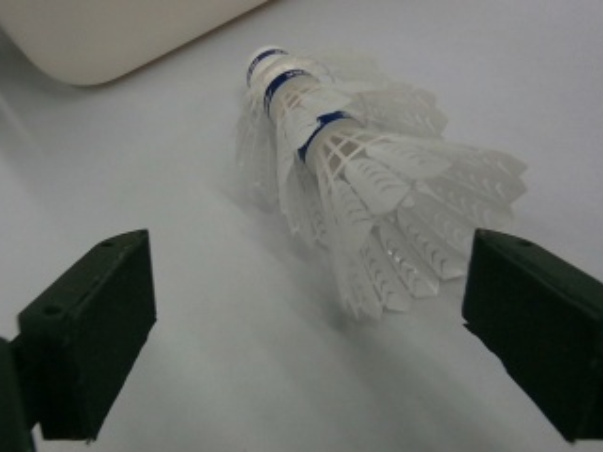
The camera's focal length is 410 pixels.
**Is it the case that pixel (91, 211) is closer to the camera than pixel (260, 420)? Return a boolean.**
false

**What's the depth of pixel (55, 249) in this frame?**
15.8 cm.

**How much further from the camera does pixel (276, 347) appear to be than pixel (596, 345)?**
by 6.9 cm

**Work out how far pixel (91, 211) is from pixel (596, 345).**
About 17.1 cm apart.

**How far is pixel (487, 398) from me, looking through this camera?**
It's about 12.7 cm away.

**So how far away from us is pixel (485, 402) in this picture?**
Somewhere near 12.6 cm.

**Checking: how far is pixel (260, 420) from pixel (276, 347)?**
roughly 2.3 cm

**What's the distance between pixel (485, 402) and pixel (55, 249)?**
Roughly 16.3 cm.

